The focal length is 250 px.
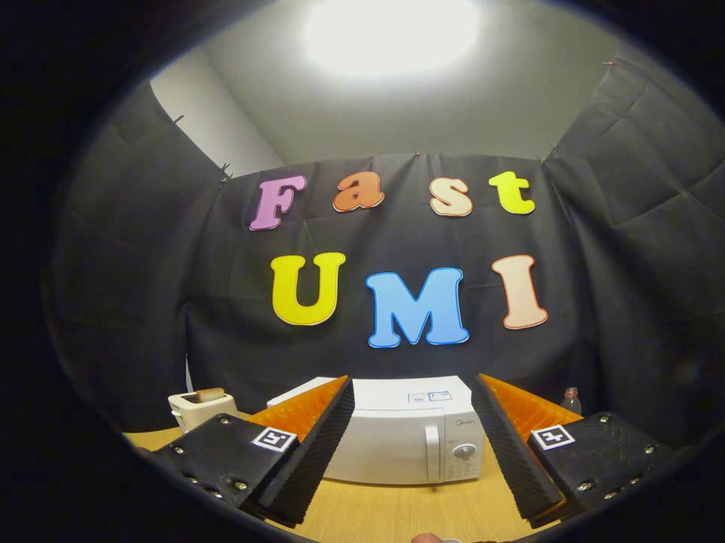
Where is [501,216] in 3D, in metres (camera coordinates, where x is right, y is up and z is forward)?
(0.561, 0.270, 0.880)

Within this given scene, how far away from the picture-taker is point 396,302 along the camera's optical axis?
84.2 cm

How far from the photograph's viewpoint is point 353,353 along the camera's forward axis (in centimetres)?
81.0

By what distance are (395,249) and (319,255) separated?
0.30 metres

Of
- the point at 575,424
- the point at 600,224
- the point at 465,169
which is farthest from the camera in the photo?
the point at 465,169

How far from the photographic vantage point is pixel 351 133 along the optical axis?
2.27 meters

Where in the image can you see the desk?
(393,513)

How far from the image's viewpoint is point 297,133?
7.595 ft

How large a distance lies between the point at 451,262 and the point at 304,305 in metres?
0.57

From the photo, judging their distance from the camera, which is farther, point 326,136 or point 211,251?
point 326,136

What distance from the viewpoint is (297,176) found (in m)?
1.19

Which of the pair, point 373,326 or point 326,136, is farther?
point 326,136

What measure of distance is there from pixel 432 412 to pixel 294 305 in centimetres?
70.3

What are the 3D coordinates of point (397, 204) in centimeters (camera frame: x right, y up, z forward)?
(13.9, 33.1, 101.0)

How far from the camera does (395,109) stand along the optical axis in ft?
6.23

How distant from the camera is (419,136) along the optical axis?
2159mm

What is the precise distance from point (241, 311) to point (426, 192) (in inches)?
38.21

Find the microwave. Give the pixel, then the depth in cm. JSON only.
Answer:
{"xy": [410, 442], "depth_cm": 31.2}

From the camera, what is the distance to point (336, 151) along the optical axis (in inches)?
99.86
